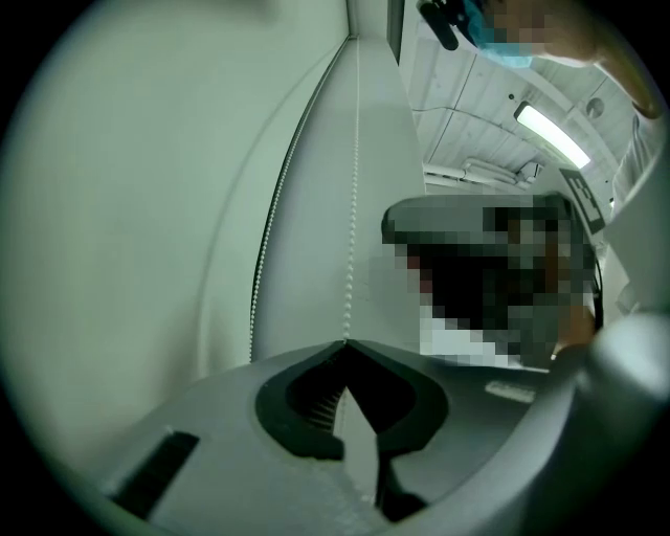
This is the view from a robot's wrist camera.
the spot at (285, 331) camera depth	20 cm.
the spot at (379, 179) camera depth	21 cm.
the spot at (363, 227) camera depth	20 cm.
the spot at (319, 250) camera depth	21 cm.
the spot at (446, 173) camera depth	122 cm.
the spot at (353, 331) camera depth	19 cm.
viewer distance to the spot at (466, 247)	7 cm.
